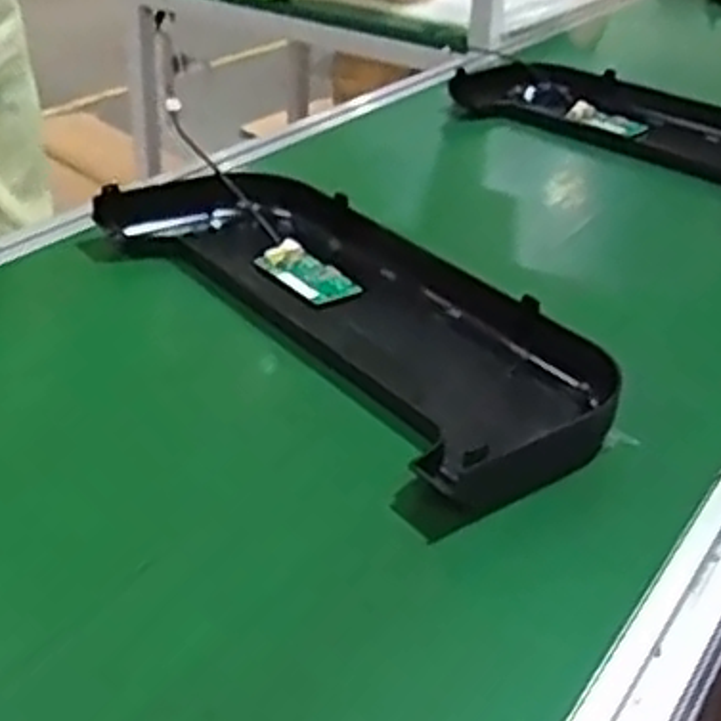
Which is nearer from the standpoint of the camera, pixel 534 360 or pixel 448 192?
pixel 534 360

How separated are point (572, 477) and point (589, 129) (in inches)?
28.99

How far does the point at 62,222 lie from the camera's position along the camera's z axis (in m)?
0.967

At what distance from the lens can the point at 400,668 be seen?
24.96 inches

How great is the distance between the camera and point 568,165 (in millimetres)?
1304

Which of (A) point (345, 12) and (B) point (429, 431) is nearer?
(B) point (429, 431)

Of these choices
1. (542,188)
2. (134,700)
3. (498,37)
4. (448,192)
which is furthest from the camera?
(498,37)

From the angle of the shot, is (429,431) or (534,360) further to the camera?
(534,360)

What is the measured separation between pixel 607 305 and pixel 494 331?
0.409m

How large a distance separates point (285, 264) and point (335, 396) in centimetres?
20.3

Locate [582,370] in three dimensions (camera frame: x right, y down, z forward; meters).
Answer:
(0.160, 0.007, 0.770)

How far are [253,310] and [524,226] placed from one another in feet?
1.902

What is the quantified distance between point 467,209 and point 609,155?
0.215 meters

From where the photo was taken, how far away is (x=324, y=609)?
640 mm

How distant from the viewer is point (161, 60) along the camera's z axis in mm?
2196

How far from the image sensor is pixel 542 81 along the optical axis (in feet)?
4.584

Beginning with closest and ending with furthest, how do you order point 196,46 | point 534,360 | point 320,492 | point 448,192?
point 320,492, point 534,360, point 448,192, point 196,46

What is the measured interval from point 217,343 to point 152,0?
143.0 centimetres

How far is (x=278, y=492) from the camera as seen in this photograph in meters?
0.697

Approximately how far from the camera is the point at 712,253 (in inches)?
44.82

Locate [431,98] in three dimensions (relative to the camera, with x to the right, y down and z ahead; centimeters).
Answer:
(9.0, -33.2, 135.2)

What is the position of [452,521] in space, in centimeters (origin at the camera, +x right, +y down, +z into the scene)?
(5.6, 9.8, 65.4)

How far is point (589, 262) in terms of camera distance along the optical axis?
1.231 m
